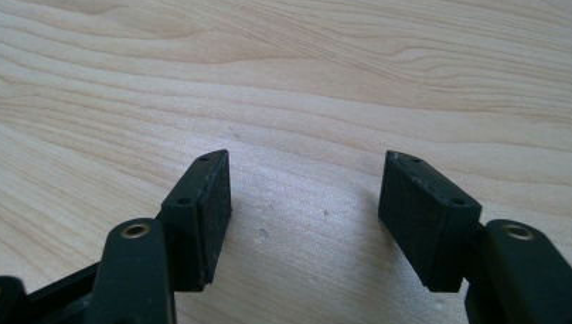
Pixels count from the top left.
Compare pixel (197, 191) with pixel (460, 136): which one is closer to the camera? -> Comparing how far pixel (197, 191) and pixel (460, 136) are from the camera, the nearer is pixel (197, 191).
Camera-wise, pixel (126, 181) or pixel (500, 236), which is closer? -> Measured from the camera, the closer of pixel (126, 181) and pixel (500, 236) is pixel (500, 236).
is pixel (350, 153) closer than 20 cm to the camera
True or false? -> True
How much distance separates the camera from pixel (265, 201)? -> Seen from the camera, pixel (265, 201) lies at a depth of 11 cm.
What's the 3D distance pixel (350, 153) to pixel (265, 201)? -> The distance separating pixel (350, 153) and pixel (265, 201) is roughly 4 cm.
